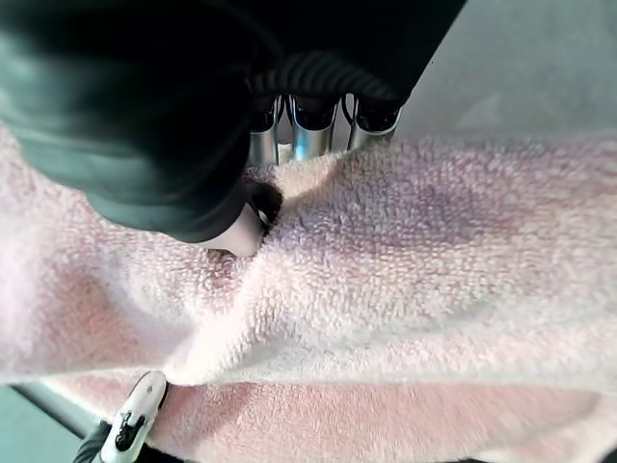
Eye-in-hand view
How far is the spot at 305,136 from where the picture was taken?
Around 0.120 meters.

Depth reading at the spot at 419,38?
Its depth is about 0.078 meters.

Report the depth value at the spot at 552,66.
I'd estimate 0.195 meters.

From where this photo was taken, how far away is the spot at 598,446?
The depth is 0.184 meters.

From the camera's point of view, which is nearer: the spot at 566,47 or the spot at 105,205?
The spot at 105,205 is nearer the lens.

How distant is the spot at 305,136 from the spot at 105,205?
~0.074 meters

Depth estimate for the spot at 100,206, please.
Approximately 0.085 meters.

